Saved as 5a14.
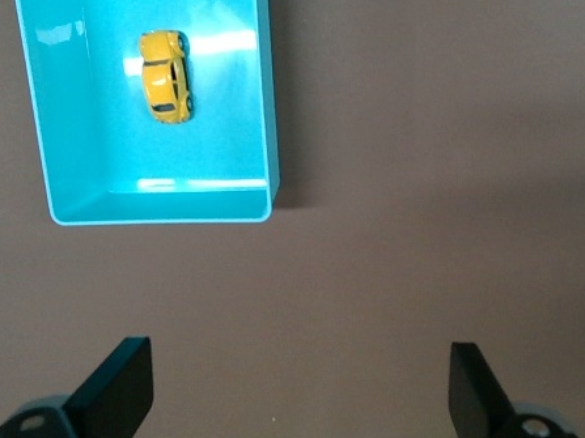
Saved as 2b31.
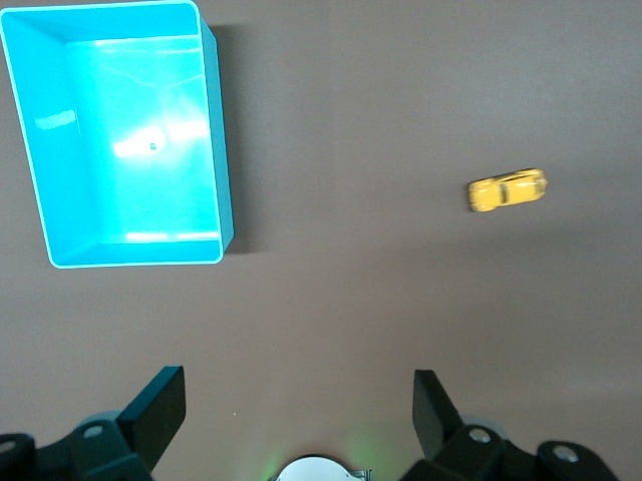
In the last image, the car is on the right.
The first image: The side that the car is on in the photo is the left.
